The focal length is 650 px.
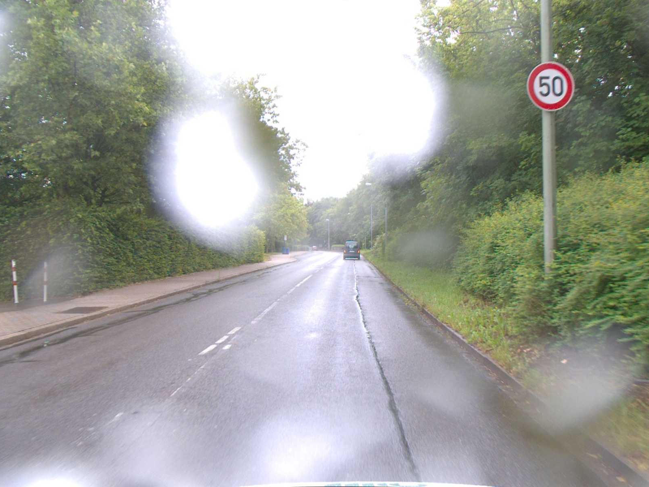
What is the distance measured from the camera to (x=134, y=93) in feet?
58.2

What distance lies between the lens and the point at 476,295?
1429 centimetres

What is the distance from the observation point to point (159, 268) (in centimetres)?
2619

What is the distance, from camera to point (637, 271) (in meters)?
6.04

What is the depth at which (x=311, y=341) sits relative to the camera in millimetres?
10227

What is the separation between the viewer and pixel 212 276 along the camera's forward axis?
2868 centimetres

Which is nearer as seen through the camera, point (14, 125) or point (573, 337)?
point (573, 337)

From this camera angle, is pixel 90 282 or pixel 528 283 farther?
pixel 90 282

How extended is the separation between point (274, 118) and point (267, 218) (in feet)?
121

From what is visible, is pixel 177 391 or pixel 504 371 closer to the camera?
pixel 177 391

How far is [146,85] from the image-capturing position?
72.1 ft

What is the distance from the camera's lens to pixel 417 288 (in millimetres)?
17749

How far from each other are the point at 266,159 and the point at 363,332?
29.2 m

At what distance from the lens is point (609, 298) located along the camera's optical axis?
6.51 meters

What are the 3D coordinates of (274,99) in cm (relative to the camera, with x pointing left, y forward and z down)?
(320, 4242, -890)

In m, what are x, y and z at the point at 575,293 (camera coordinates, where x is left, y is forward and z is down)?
(-2.59, 6.70, 0.49)

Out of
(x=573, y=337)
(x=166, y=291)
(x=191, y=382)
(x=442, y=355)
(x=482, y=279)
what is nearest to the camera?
(x=191, y=382)

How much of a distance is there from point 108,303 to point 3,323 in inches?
179

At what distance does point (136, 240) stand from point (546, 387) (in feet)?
62.1

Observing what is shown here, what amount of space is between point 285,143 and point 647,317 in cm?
3672

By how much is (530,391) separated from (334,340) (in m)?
4.01

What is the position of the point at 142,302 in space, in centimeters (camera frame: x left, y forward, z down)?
(476, 1732, 148)

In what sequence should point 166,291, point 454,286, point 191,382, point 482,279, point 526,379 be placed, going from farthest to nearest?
point 166,291, point 454,286, point 482,279, point 191,382, point 526,379
